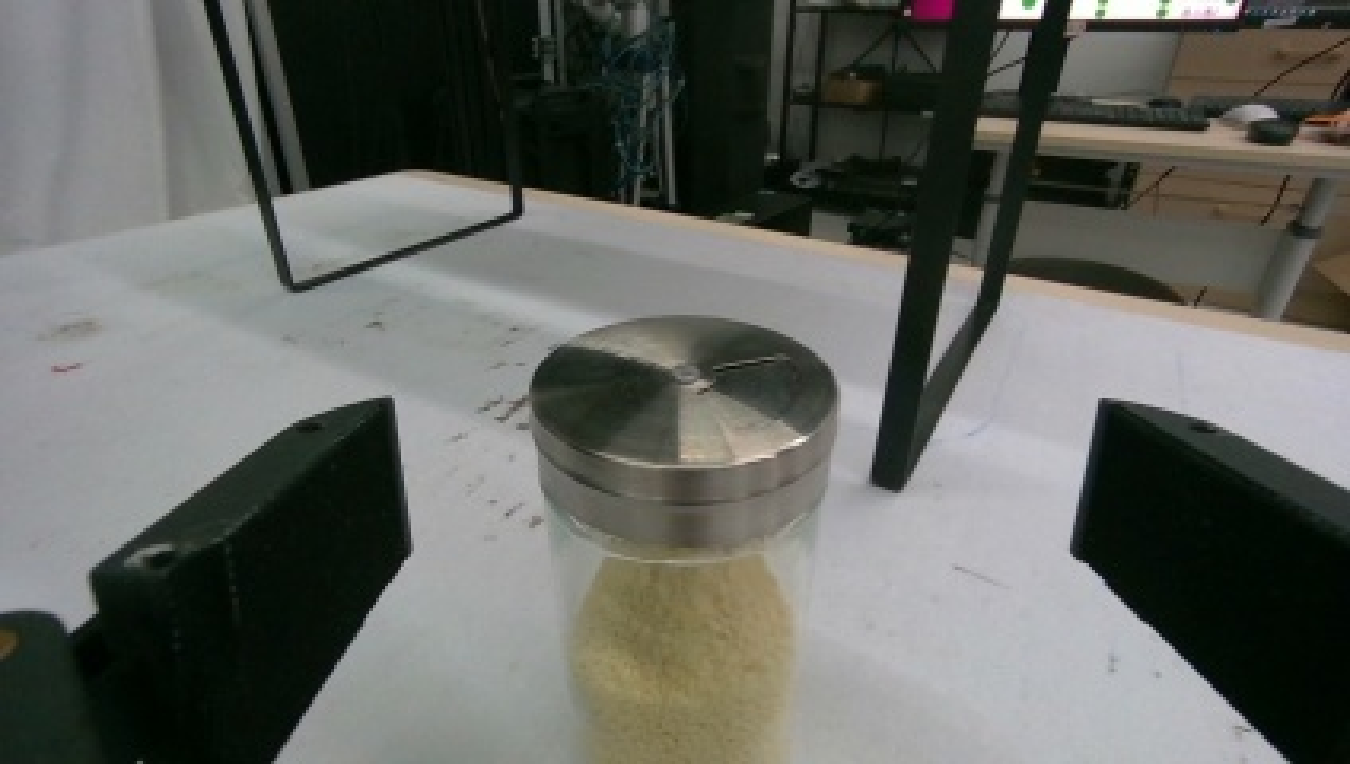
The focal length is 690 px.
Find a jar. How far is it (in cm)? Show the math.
Location: (682, 402)
Opposite edges: (552, 539), (813, 539)
Span in the image = 813 - 552 = 261 px
Actual span ~ 4.3 cm
Distance from the camera = focal length * actual span / span in the image = 690 * 4.3 / 261 = 11.4 cm
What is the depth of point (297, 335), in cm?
35.8
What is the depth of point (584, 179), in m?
2.185
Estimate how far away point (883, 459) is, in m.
0.243
